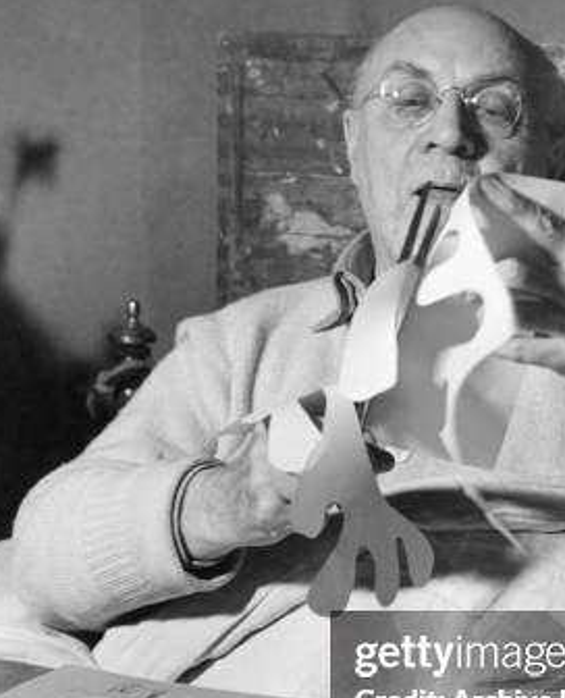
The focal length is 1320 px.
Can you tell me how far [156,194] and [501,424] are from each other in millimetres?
768

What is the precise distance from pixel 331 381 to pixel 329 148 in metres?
0.39

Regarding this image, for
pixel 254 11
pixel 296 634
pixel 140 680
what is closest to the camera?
pixel 140 680

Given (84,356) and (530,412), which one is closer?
(530,412)

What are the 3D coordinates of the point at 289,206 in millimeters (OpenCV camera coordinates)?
(9, -165, 1565)

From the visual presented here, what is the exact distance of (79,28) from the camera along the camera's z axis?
1662 mm

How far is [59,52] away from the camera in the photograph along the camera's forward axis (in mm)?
1693

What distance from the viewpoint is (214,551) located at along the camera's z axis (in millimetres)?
1033

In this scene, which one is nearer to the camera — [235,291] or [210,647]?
[210,647]

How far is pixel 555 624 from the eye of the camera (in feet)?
3.30

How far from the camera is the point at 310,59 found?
5.01ft

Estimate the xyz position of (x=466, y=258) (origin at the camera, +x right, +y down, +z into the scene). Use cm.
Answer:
(12, -6, 84)

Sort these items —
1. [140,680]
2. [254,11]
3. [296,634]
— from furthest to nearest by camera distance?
1. [254,11]
2. [296,634]
3. [140,680]

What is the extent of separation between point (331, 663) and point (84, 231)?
877mm

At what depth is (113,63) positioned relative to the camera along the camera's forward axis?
1.65 m

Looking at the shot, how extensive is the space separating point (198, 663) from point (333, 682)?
132 millimetres

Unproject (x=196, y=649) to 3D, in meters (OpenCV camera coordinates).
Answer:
(-0.07, 0.25, 1.08)

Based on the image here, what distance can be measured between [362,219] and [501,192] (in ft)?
2.43

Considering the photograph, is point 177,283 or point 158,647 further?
point 177,283

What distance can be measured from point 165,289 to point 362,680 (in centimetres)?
74

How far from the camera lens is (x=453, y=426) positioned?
3.04ft

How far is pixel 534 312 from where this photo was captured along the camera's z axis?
33.0 inches

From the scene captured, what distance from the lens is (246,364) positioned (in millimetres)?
1289
